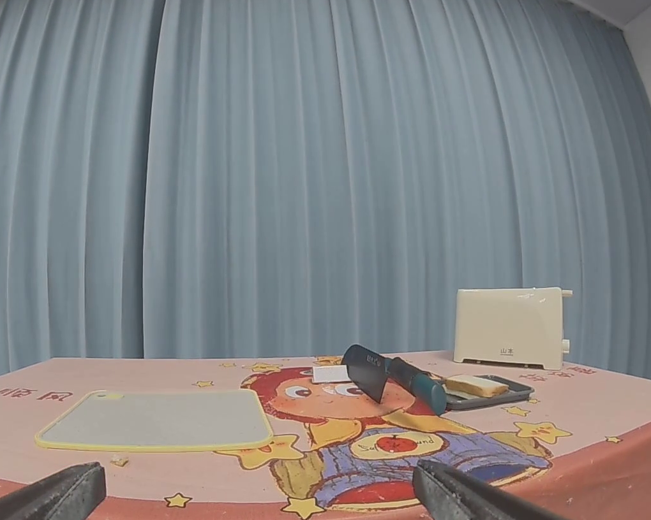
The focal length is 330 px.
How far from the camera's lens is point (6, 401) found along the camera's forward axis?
0.311 m

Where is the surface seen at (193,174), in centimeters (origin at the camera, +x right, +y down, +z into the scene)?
(-50.8, -35.2, 124.6)

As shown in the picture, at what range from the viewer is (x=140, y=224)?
1.191 m

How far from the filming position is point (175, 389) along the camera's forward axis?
1.528 ft

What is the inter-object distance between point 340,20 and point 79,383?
1.788m

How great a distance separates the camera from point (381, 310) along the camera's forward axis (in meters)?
1.344

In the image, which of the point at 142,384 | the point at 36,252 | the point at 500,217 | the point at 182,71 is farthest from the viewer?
the point at 500,217

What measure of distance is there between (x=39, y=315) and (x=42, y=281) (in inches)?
5.91

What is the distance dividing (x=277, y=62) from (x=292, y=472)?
1.554m

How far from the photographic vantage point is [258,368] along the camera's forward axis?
2.176 feet

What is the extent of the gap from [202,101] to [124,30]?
0.633 meters

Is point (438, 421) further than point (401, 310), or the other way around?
point (401, 310)

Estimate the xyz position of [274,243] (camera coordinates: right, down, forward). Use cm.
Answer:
(-19.1, -6.4, 127.3)

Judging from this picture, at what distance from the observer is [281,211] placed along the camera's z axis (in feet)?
4.235

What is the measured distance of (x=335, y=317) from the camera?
1285 mm

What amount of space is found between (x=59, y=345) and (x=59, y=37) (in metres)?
1.572

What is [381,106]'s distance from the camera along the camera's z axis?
1438mm

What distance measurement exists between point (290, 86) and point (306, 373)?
122.6 centimetres

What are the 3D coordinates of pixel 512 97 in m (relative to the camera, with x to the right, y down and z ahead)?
(0.977, -0.840, 1.594)

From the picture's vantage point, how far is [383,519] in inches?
7.52

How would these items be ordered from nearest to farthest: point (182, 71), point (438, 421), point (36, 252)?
1. point (438, 421)
2. point (36, 252)
3. point (182, 71)

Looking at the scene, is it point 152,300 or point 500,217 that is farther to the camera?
point 500,217
